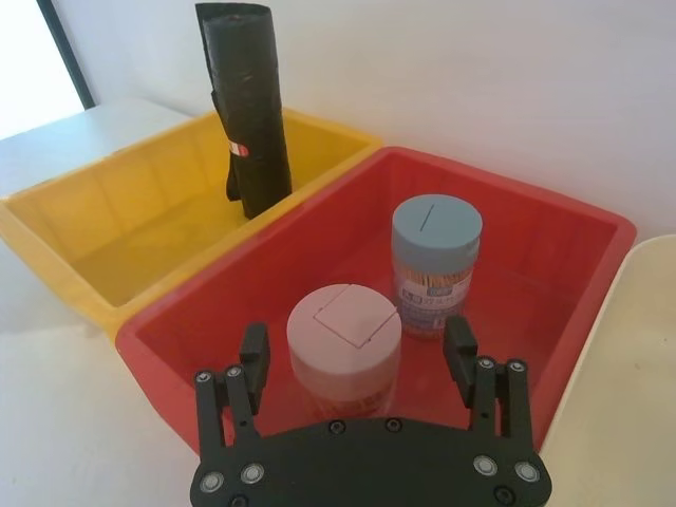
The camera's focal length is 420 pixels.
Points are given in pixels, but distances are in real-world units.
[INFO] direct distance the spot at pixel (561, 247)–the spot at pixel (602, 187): 53 mm
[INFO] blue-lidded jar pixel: (435, 227)
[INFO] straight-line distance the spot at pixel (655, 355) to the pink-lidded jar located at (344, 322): 203 mm
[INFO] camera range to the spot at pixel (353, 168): 306 mm
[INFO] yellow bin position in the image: (127, 211)
